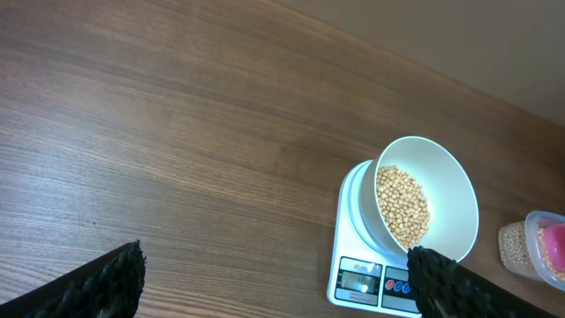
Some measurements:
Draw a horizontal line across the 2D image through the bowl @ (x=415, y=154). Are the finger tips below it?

Yes.

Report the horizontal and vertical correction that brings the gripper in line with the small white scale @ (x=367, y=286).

In the plane perpendicular to the gripper's axis, the tool must move to align with the small white scale @ (x=367, y=286) by 4.5 in right and 9.9 in down.

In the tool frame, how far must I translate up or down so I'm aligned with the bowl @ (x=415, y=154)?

The gripper's vertical error to the bowl @ (x=415, y=154), expressed in its own frame, is 4.0 in down.

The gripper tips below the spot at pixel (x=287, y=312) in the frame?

No.

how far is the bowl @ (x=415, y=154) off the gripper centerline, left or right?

The left/right gap between the gripper fingers and the bowl @ (x=415, y=154) measures 7.5 in right.

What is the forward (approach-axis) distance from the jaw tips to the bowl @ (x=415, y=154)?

Counting only the direction the gripper points, the bowl @ (x=415, y=154) is ahead of the jaw tips by 12.0 in.

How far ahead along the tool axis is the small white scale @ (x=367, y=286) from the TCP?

The approach-axis offset between the TCP and the small white scale @ (x=367, y=286) is 7.9 in.

